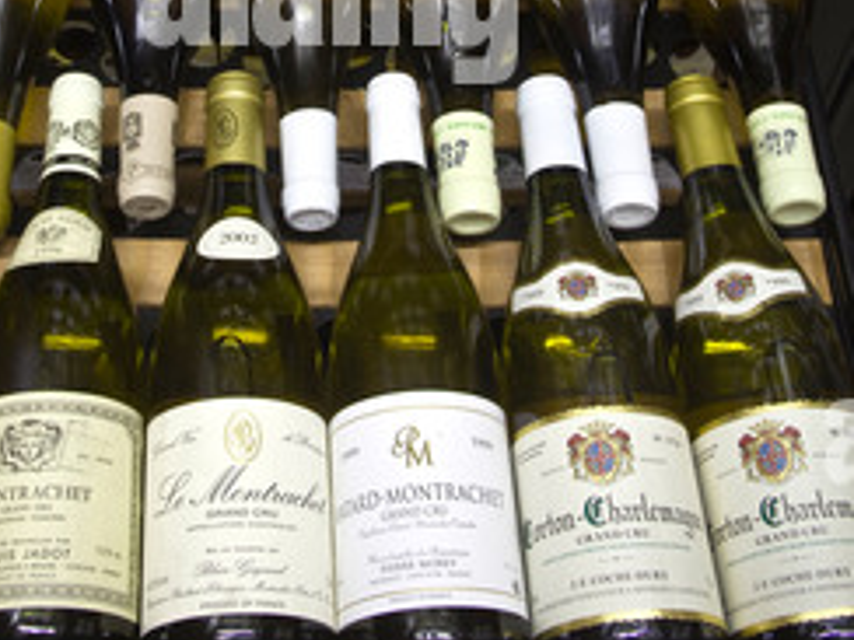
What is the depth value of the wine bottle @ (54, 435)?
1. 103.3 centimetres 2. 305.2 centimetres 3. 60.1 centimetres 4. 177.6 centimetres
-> 1
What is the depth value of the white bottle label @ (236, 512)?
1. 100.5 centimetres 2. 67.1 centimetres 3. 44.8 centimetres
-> 1
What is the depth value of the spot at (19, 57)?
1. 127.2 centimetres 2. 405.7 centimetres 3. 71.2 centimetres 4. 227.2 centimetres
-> 1
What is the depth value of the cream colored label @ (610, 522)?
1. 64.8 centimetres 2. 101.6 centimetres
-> 2
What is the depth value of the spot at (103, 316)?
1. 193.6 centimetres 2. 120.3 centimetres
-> 2
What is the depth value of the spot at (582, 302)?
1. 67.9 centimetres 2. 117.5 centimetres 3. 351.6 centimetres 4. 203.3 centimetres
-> 2
